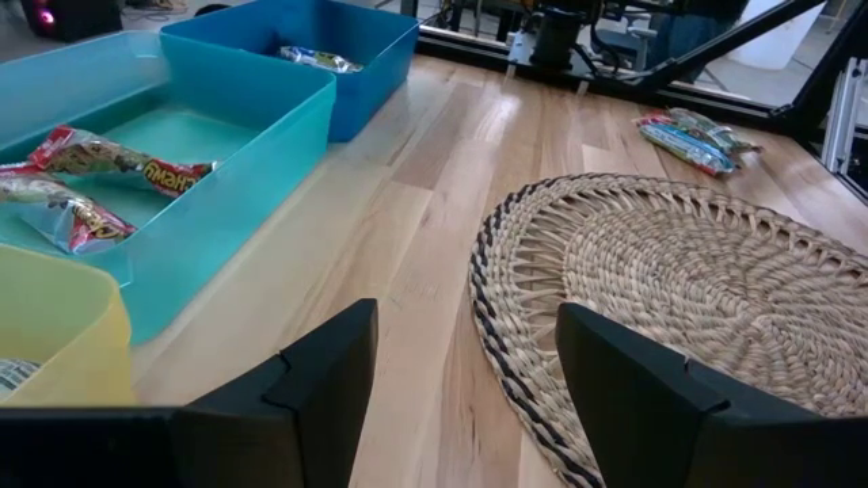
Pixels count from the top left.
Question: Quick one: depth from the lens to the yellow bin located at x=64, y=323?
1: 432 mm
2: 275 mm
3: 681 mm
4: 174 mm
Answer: 4

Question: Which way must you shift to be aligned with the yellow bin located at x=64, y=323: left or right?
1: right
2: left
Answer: 2

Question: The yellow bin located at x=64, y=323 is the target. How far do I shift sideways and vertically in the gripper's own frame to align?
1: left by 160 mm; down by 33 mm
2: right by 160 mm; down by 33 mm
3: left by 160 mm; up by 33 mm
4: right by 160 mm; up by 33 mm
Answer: 1

